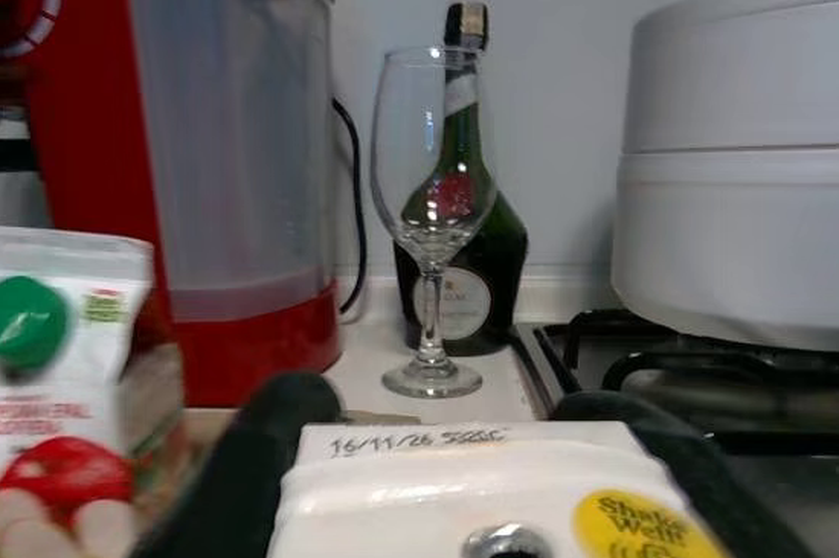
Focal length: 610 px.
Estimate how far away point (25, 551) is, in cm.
17.8
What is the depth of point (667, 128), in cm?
30.5
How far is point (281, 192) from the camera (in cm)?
33.5
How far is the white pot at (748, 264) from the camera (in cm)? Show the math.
True size ≈ 8.6 cm
Edges: (748, 151), (748, 342)
Size in pixels = 342 - 151 = 191 px
Distance = focal length · true size / size in pixels = 610 · 8.6 / 191 = 27.5 cm
